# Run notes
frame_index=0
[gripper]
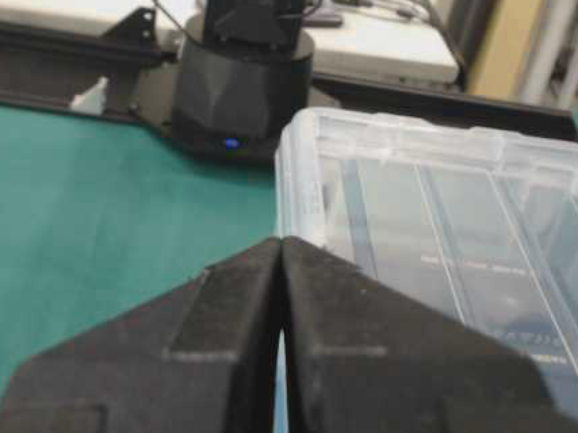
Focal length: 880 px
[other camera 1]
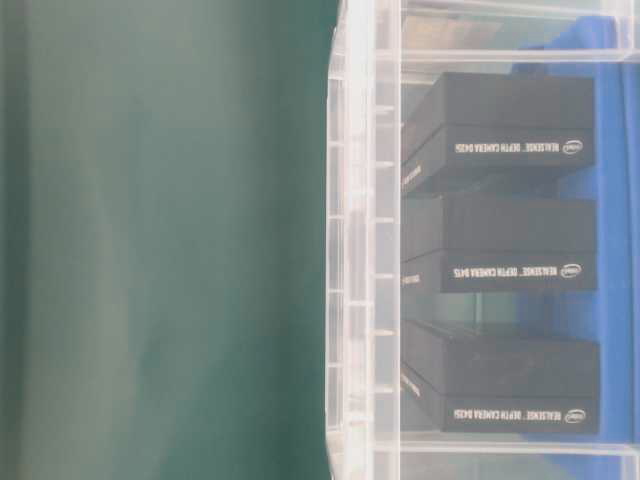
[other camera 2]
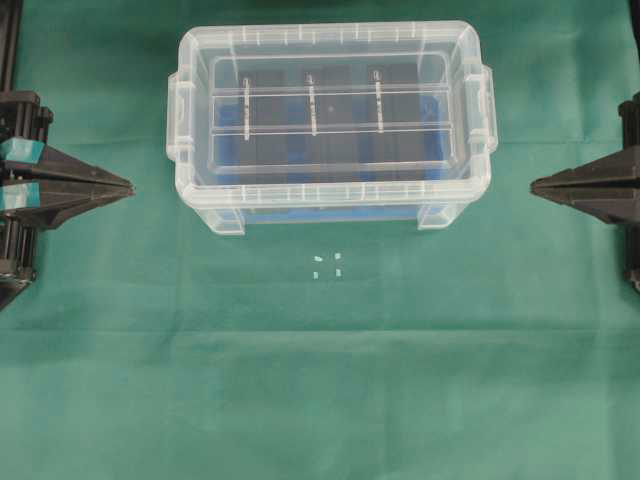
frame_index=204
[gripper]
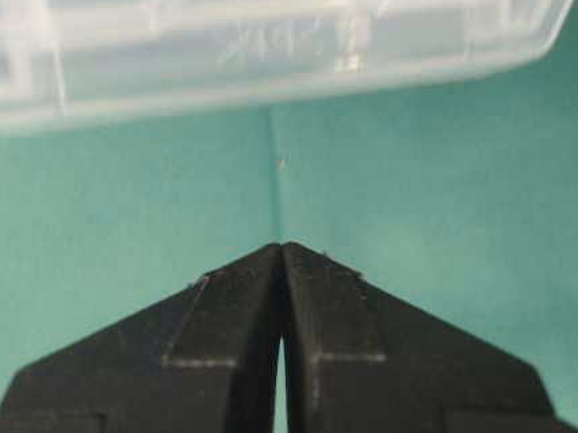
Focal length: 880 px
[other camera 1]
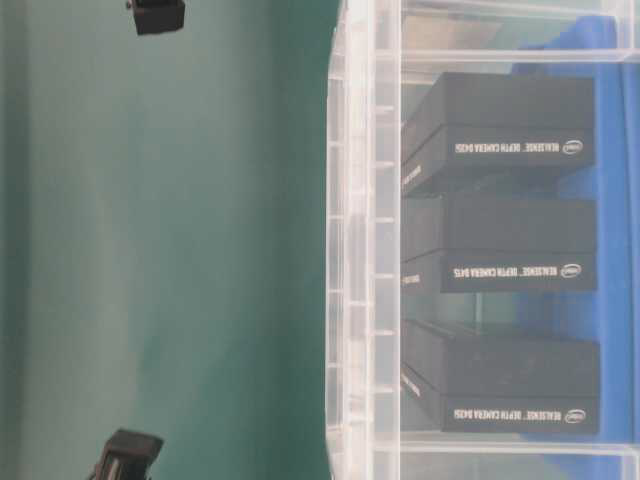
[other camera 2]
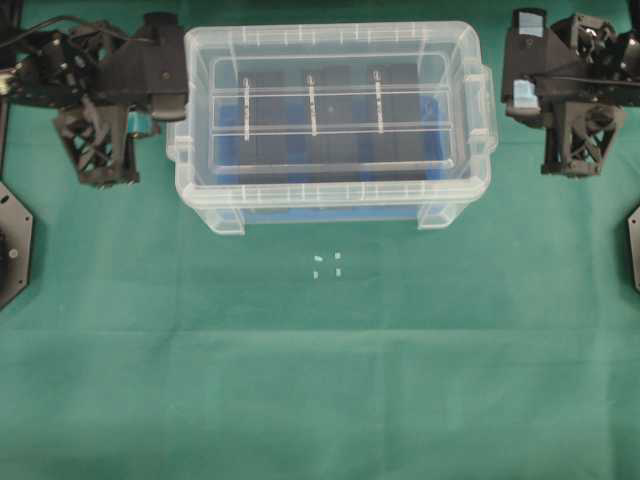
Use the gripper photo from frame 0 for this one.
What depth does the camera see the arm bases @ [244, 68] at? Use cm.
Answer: about 76.7 centimeters
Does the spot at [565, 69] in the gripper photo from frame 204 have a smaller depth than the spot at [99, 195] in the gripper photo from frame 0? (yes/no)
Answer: yes
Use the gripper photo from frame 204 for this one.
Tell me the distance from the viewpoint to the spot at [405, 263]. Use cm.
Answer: about 30.9 centimeters
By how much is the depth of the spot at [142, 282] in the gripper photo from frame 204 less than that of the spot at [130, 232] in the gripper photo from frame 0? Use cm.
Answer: 36.3 centimeters
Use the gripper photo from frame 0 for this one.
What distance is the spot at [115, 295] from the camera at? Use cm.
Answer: about 58.9 centimeters
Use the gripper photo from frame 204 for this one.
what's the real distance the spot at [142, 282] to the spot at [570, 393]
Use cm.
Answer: about 16.5 centimeters
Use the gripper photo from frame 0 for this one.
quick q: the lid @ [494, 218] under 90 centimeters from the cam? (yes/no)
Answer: yes
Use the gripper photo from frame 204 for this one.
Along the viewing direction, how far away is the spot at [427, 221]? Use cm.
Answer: about 30.8 centimeters
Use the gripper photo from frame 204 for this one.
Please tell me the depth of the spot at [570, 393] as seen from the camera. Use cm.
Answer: about 33.1 centimeters
